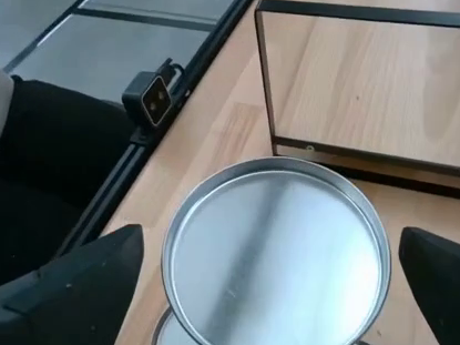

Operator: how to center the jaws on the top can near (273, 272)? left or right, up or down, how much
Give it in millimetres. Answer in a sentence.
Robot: For the TCP to aim directly at the top can near (273, 272), the required in-plane correction is 0 mm to the left and 11 mm down.
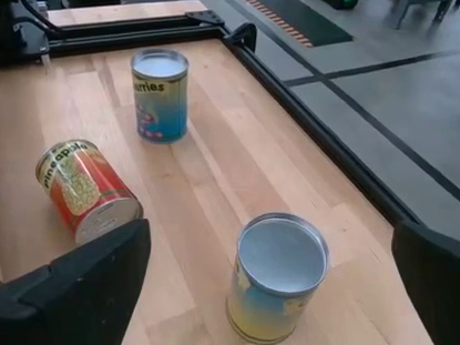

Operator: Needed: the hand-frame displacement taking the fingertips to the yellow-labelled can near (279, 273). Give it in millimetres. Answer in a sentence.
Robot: I can touch the yellow-labelled can near (279, 273) with my fingertips by moving 17 mm to the right, 97 mm down and 117 mm forward.
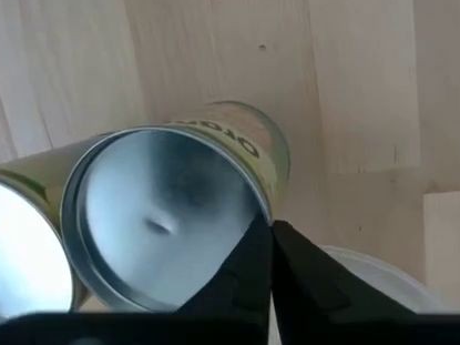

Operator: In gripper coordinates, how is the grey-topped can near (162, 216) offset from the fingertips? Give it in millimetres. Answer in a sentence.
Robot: The hand-frame displacement from the fingertips to the grey-topped can near (162, 216) is 34 mm to the left, 5 mm up and 3 mm forward.
